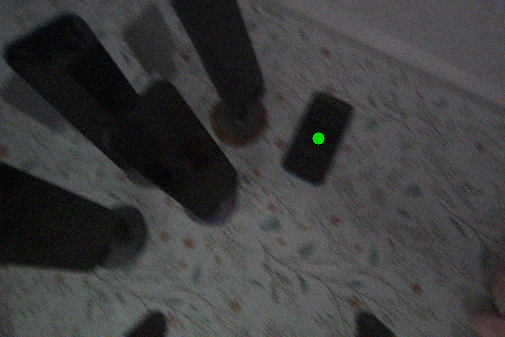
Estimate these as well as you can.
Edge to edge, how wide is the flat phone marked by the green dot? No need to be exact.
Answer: ~7 cm
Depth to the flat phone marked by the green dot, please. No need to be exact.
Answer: ~36 cm
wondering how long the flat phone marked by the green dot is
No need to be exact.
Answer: ~15 cm
